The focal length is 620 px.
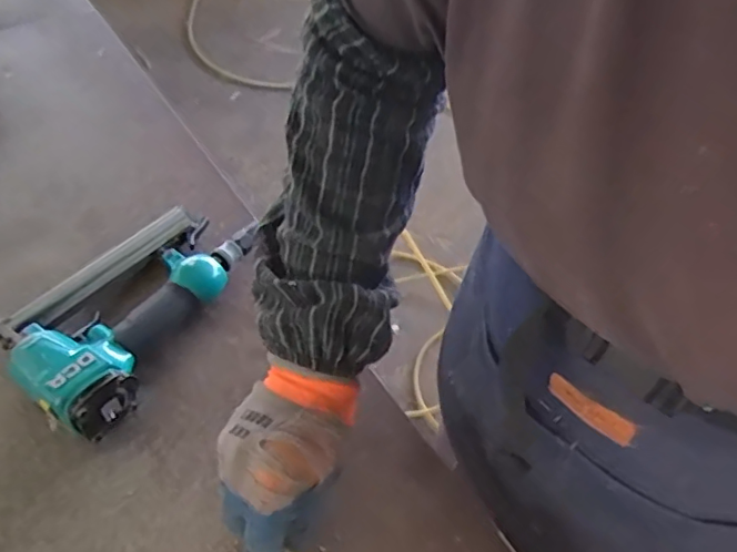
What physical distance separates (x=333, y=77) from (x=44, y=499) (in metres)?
0.401

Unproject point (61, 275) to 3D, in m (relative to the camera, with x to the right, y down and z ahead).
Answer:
(-0.334, -0.001, 0.689)

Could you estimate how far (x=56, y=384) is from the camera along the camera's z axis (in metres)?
0.502

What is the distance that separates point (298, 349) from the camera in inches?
16.94

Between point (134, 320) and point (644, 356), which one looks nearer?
point (644, 356)

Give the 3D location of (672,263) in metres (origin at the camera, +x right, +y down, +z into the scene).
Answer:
(0.131, -0.006, 0.263)

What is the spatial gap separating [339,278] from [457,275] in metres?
1.250

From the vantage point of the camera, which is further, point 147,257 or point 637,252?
point 147,257

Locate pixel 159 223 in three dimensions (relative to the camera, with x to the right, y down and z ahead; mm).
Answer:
(-219, -55, 660)

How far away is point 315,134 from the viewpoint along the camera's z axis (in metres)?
0.414

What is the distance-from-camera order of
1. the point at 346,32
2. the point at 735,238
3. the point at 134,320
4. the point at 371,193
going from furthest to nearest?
the point at 134,320, the point at 371,193, the point at 346,32, the point at 735,238

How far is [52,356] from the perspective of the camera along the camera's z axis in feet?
1.720

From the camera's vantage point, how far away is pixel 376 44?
37.8cm

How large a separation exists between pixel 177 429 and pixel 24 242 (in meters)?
0.308

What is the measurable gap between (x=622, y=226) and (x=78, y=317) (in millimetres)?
502

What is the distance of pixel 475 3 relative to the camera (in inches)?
11.53

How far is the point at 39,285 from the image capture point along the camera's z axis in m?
0.680

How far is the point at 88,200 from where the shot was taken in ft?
2.316

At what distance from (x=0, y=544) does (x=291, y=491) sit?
0.833ft

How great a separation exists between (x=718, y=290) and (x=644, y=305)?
1.51 inches

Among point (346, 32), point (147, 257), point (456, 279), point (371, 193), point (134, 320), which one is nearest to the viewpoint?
point (346, 32)

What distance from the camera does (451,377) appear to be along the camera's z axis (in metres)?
0.677

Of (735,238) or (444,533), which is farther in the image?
(444,533)
